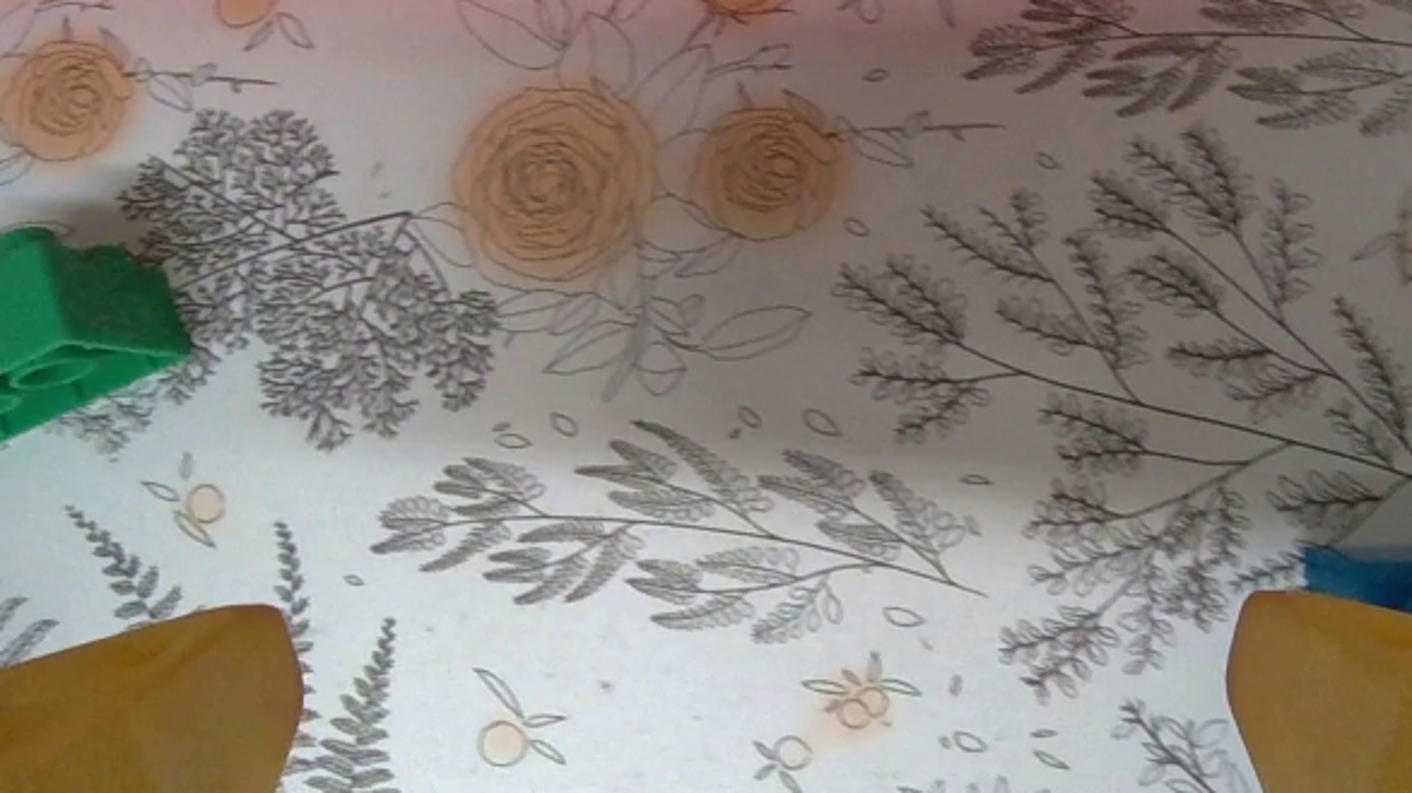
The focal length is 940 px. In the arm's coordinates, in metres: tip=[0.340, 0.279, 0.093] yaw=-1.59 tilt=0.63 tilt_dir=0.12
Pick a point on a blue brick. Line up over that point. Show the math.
Blue brick: pixel (1410, 577)
Going straight down, the gripper lands at: (806, 569)
Gap right in the image ~ 0.094 m
Gap up in the image ~ 0.000 m
Image right, in the arm's axes = (cos(yaw), sin(yaw)) = (cos(-1.59), sin(-1.59)) = (-0.019, -1.000)
Image up, in the arm's axes = (-sin(yaw), cos(yaw)) = (1.000, -0.019)
Move = gap right * image right + gap up * image up = 0.094 * (-0.019, -1.000) + 0.000 * (1.000, -0.019) = (-0.002, -0.094) m
Goal = tip + move = (0.340, 0.279) + (-0.002, -0.094) = (0.338, 0.185) m
Length of the move = sqrt((-0.002)**2 + (-0.094)**2) = 0.094 m
Lined up to begin with (within 0.02 m)? 0.094 >= 0.02, so no
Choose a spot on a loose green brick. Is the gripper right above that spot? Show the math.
Loose green brick: pixel (61, 338)
Going straight down, the gripper lands at: (806, 569)
Gap right in the image ~ -0.120 m
Gap up in the image ~ 0.041 m
Image right, in the arm's axes = (cos(yaw), sin(yaw)) = (cos(-1.59), sin(-1.59)) = (-0.019, -1.000)
Image up, in the arm's axes = (-sin(yaw), cos(yaw)) = (1.000, -0.019)
Move = gap right * image right + gap up * image up = -0.120 * (-0.019, -1.000) + 0.041 * (1.000, -0.019) = (0.043, 0.119) m
Goal = tip + move = (0.340, 0.279) + (0.043, 0.119) = (0.383, 0.398) m
Length of the move = sqrt(0.043**2 + 0.119**2) = 0.127 m
Lined up (within 0.02 m)? 0.127 >= 0.02, so no
